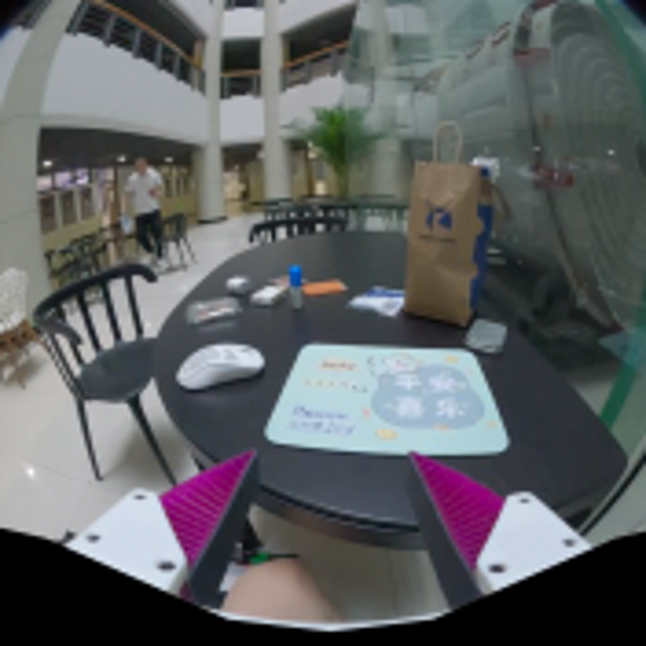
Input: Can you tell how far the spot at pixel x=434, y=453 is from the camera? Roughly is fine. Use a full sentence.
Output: The estimated depth of the spot at pixel x=434, y=453 from the camera is 29 centimetres.
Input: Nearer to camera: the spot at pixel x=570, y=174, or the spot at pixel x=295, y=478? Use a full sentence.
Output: Of the spot at pixel x=295, y=478 and the spot at pixel x=570, y=174, the one nearer the lens is the spot at pixel x=295, y=478.
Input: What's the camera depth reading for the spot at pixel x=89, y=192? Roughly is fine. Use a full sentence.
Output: The depth at the spot at pixel x=89, y=192 is 490 centimetres.
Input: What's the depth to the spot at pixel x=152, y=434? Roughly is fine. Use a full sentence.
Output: The depth of the spot at pixel x=152, y=434 is 96 centimetres.
